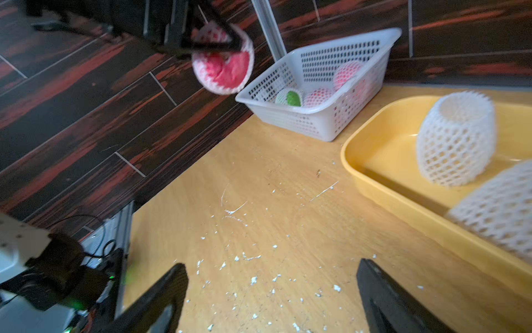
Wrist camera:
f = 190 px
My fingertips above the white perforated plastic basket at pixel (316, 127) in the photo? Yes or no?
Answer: no
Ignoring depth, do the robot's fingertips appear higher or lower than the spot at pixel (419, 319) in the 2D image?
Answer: higher
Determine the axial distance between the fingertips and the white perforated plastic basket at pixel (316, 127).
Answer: 28.7 centimetres
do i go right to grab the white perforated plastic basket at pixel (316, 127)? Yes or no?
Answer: yes
